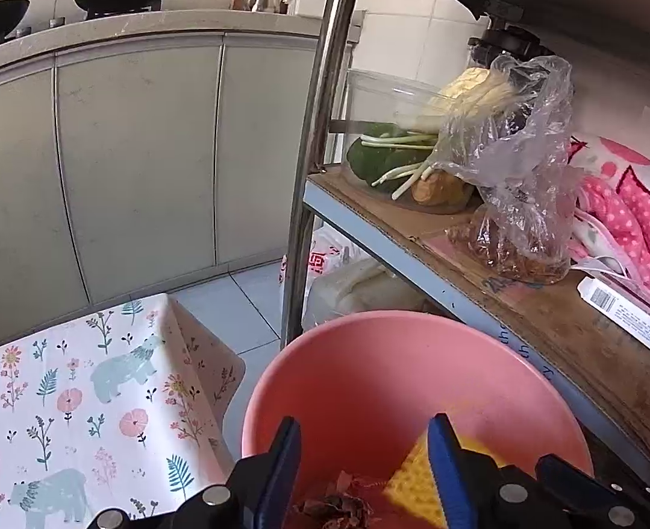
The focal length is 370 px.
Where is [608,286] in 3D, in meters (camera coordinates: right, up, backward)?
(0.298, -0.010, -0.312)

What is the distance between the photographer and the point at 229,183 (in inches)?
38.78

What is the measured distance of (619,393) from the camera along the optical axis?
22.4cm

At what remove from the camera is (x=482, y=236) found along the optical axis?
13.87 inches

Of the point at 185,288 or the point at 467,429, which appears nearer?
the point at 467,429

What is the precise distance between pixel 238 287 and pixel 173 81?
63.7 centimetres

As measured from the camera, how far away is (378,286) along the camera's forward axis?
564 mm

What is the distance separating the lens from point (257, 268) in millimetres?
1212

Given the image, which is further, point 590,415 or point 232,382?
point 232,382

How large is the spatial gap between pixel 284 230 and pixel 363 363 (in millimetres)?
941

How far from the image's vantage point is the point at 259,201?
1.072 metres

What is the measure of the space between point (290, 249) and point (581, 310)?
17.37 inches

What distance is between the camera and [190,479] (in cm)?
17.6

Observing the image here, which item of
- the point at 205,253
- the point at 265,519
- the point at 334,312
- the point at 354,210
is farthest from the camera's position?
the point at 205,253

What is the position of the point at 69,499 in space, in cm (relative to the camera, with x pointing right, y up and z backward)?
(-16.4, -13.0, -15.4)

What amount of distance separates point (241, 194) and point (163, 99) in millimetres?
363

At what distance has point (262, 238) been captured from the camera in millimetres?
1148

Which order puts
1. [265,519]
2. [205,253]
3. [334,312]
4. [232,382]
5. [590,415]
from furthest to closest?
1. [205,253]
2. [334,312]
3. [232,382]
4. [590,415]
5. [265,519]

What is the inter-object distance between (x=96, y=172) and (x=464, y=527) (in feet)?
3.062

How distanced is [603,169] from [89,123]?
98.8 cm

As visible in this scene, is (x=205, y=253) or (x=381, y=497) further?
(x=205, y=253)

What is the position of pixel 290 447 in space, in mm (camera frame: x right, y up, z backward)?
(-11, -52, -97)

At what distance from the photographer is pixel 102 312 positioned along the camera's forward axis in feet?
0.899
